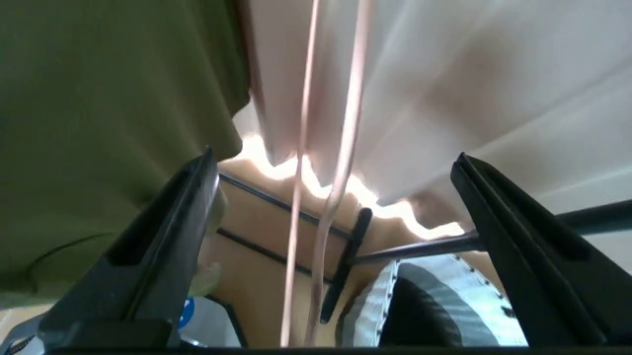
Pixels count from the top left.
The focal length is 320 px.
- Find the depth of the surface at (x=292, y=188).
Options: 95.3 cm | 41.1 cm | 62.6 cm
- 95.3 cm
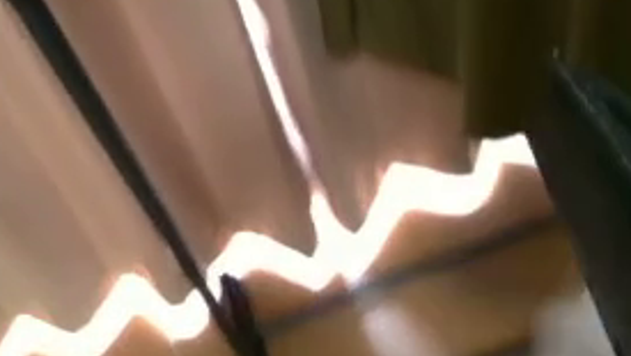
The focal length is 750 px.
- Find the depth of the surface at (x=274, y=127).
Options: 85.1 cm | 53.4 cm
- 85.1 cm
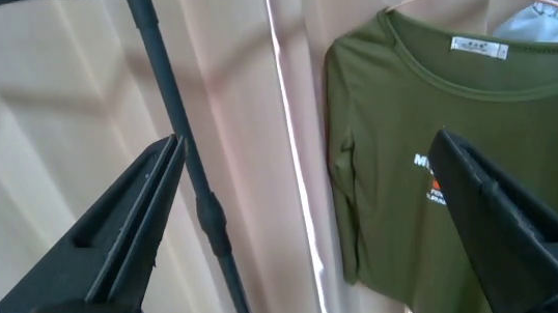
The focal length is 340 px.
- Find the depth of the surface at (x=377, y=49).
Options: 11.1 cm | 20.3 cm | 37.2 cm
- 37.2 cm
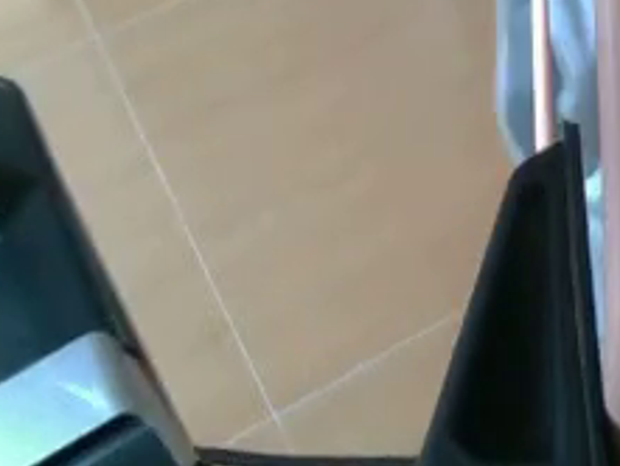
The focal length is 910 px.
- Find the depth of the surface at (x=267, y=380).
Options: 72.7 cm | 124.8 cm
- 124.8 cm
